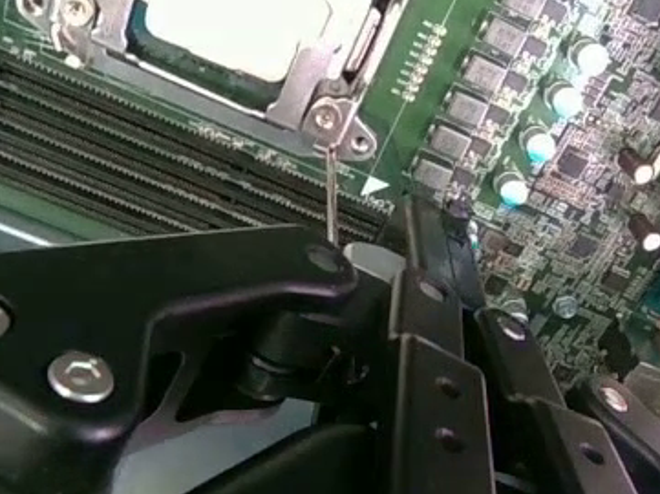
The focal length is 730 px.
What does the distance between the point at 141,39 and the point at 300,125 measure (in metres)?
0.047

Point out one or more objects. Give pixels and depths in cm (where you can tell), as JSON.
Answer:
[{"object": "cpu cover", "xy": [339, 61], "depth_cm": 19.2}, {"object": "thin wire locking lever", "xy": [333, 182]}]

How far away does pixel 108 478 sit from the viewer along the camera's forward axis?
0.241 feet

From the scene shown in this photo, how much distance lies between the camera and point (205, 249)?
0.101 m

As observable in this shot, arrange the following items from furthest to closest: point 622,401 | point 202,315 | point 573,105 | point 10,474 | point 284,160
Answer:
point 284,160 → point 573,105 → point 622,401 → point 202,315 → point 10,474

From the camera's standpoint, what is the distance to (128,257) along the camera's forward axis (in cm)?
9.2

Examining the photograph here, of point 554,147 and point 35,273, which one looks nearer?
point 35,273

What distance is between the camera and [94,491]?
0.239ft

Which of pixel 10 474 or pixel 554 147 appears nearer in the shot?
pixel 10 474

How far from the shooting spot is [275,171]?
212 mm

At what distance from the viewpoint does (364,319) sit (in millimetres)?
114

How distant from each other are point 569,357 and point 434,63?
108 mm

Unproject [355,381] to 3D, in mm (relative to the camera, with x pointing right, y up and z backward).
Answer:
(4, -20, -109)

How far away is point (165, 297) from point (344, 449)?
2.8 cm

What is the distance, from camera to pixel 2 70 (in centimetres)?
20.1

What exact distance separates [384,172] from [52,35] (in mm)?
96

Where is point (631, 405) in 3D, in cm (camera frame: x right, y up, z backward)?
(5.0, -2.6, -11.5)

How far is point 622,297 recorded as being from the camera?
8.86 inches
